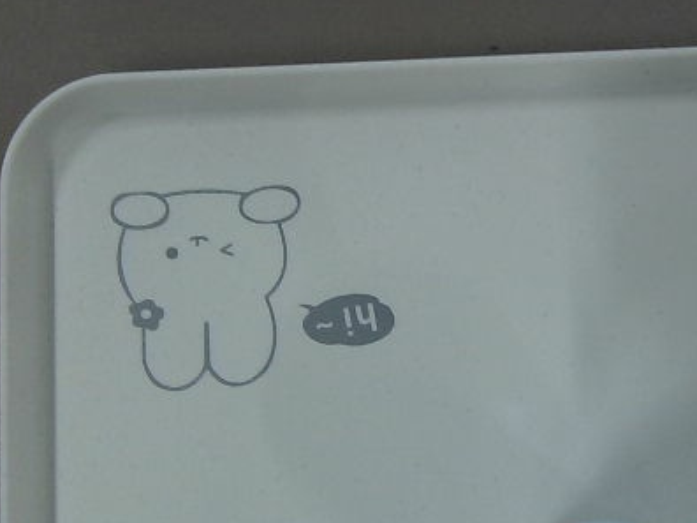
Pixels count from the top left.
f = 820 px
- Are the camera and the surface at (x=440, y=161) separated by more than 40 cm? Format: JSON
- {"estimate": false}
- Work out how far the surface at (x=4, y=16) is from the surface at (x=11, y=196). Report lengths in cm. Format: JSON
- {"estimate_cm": 6.3}
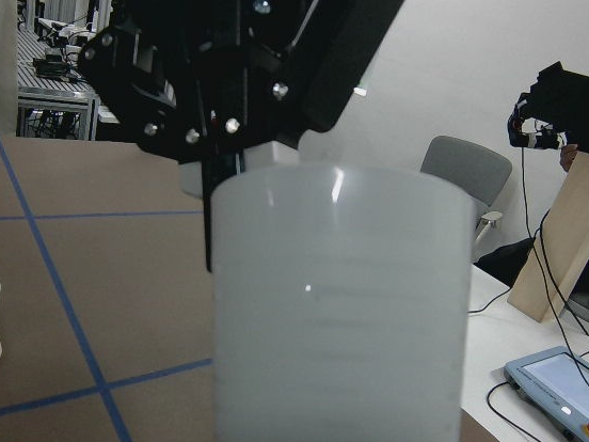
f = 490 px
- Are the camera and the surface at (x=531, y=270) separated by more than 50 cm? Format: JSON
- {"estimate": true}
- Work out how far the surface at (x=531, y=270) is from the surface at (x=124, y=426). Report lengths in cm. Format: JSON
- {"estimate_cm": 100.7}
